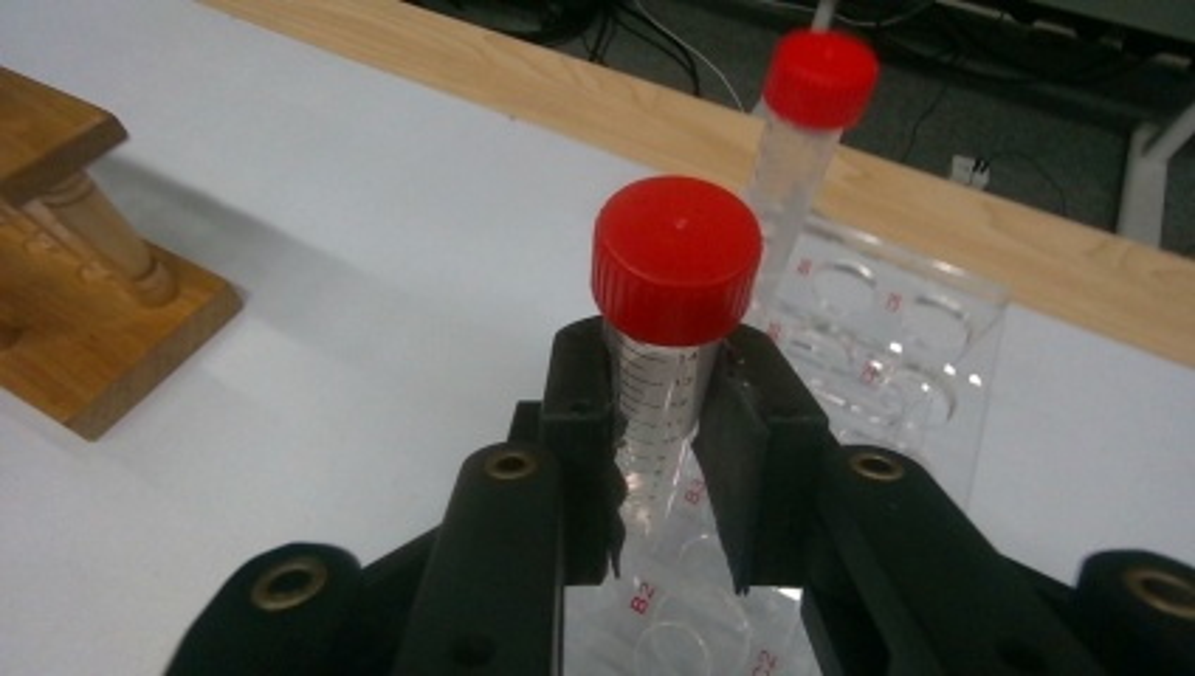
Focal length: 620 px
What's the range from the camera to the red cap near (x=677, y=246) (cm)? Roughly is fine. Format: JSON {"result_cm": 6}
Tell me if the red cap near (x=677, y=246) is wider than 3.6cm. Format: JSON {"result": false}
